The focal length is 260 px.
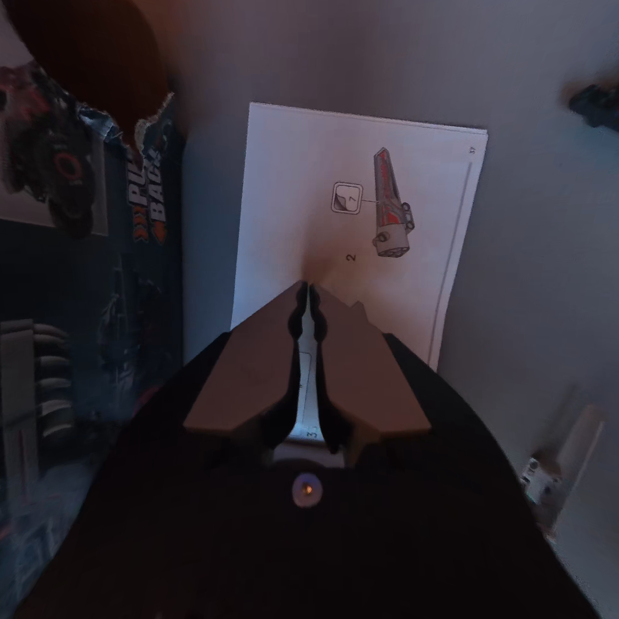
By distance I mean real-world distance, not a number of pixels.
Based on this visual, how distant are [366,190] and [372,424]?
0.126m

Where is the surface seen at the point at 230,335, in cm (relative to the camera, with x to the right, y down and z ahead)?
(-2.9, 1.0, 9.5)

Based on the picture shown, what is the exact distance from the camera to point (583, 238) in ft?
0.483

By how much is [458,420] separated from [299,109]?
161mm

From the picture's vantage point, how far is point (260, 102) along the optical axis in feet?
0.460

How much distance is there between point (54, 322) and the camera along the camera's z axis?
79 mm

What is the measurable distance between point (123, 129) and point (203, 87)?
0.185ft

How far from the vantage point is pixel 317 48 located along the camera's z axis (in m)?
0.136

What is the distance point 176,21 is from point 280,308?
0.162 metres

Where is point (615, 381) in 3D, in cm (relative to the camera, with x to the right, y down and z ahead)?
(18.8, 4.4, 16.0)

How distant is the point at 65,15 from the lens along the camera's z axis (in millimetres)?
93

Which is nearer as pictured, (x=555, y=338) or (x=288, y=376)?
(x=288, y=376)

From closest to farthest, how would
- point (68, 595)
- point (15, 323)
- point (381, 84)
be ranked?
point (68, 595) → point (15, 323) → point (381, 84)

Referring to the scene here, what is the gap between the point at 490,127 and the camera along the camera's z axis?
0.140m

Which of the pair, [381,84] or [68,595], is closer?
[68,595]

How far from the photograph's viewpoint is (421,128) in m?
0.139

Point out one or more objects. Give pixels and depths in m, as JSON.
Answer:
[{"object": "black partly built model", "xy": [596, 103], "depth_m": 0.123}, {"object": "grey table", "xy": [535, 301], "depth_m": 0.153}, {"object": "dark set box", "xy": [83, 234], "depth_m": 0.086}, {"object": "open instruction booklet", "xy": [361, 201], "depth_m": 0.146}]

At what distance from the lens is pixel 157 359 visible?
0.134 m
